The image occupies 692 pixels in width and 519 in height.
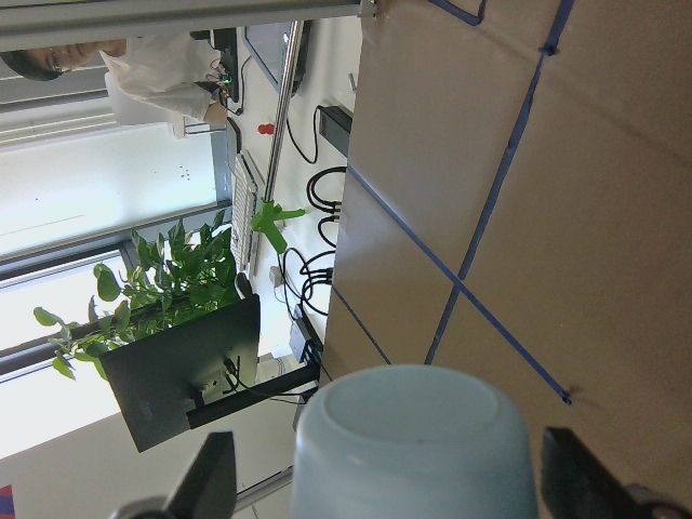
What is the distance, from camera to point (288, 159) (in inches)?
40.96

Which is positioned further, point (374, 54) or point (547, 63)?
point (374, 54)

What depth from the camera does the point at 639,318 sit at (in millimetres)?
372

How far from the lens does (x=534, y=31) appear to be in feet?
1.235

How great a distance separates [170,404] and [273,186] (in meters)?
0.562

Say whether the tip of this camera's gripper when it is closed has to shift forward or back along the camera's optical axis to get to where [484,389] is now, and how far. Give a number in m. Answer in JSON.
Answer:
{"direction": "back", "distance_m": 0.024}

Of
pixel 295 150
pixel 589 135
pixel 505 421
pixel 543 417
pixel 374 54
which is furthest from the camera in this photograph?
pixel 295 150

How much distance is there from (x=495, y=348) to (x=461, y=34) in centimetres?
30.8

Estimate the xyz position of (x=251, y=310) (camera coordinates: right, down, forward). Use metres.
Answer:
(-0.204, 0.108, 1.062)

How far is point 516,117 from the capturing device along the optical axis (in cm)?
41.5

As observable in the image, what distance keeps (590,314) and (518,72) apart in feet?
0.665

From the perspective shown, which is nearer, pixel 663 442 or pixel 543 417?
pixel 663 442

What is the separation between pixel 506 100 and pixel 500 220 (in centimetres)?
10.8

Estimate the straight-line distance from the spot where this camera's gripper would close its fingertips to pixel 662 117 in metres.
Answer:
0.284

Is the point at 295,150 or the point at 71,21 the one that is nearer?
the point at 71,21

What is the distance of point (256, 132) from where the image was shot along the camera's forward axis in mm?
1152

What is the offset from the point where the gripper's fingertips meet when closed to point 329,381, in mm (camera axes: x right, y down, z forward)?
(-50, 186, 845)

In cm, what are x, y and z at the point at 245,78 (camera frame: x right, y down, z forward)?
(-22.4, -39.7, 110.2)

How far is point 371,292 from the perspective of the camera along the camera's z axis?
73.5 centimetres

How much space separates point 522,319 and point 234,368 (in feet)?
2.739

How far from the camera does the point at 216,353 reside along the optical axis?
3.566 ft

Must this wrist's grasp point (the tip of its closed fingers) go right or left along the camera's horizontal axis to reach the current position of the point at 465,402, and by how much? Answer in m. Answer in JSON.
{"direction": "right", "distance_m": 0.019}

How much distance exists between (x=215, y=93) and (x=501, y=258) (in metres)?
1.464

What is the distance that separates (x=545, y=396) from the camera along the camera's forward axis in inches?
19.00

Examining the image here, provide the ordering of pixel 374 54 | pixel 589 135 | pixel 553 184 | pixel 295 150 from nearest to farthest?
pixel 589 135 < pixel 553 184 < pixel 374 54 < pixel 295 150

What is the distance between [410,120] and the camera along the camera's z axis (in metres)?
0.537

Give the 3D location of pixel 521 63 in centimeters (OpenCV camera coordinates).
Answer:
(13.6, -15.4, 39.4)
